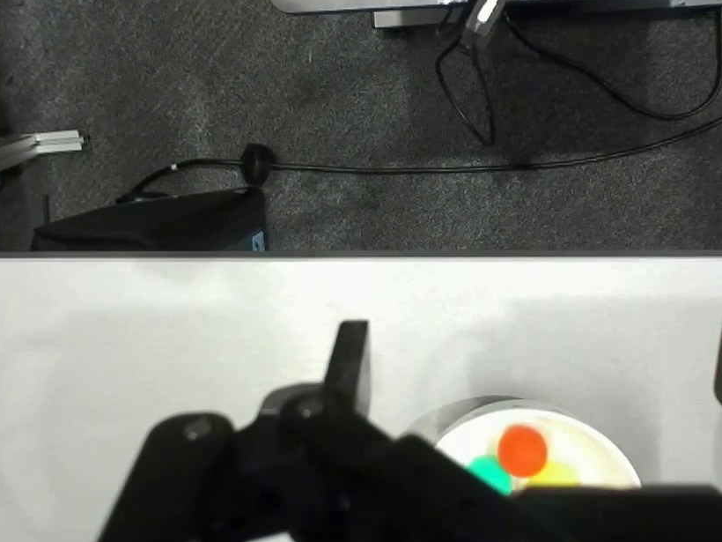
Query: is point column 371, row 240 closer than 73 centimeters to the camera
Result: No.
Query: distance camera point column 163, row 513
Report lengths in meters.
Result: Roughly 0.093 meters.
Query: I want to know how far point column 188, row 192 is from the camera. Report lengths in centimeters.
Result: Roughly 136.7 centimeters.
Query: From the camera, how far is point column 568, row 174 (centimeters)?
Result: Roughly 121.6 centimeters.
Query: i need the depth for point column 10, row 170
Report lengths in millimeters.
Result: Roughly 1437 millimeters.
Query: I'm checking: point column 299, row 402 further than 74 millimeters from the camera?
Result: Yes.
